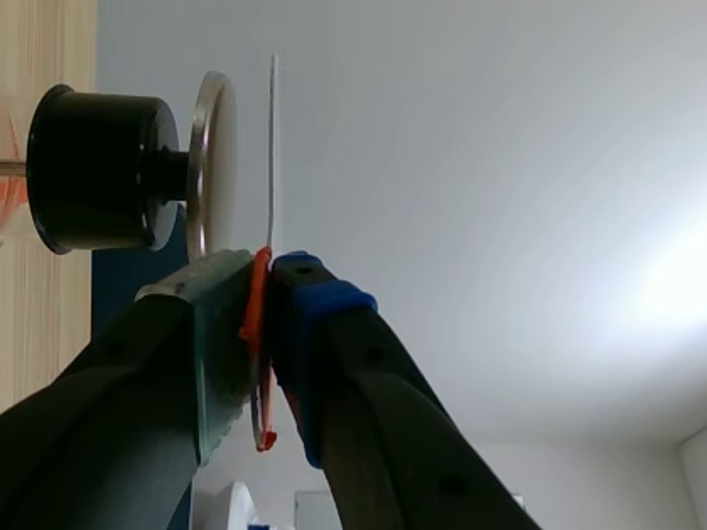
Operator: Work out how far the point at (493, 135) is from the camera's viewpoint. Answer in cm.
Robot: 128.7 cm
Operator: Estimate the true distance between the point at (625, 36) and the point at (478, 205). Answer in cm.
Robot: 47.2 cm
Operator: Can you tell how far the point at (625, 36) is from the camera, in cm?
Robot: 109.6 cm
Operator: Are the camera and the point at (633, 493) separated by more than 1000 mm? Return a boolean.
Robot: True
